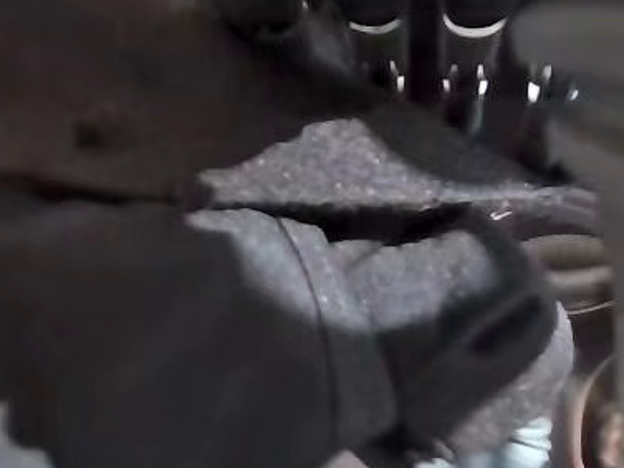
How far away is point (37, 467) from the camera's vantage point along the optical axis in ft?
0.290

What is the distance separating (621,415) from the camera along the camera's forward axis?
0.087 meters

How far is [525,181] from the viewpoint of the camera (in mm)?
90

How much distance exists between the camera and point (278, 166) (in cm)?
9.8

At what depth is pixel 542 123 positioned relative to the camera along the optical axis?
0.080 m

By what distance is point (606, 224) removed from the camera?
0.065 m

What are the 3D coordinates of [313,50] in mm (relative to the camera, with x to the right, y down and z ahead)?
(1, -34, 102)

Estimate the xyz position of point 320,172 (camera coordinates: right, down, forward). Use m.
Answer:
(0.002, -0.011, 0.094)

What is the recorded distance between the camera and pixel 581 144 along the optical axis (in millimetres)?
61

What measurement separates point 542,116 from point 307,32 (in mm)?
46

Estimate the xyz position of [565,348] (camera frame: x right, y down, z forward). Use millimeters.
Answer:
(54, 24, 102)

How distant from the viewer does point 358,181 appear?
92 millimetres

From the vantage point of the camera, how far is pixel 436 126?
0.322 feet
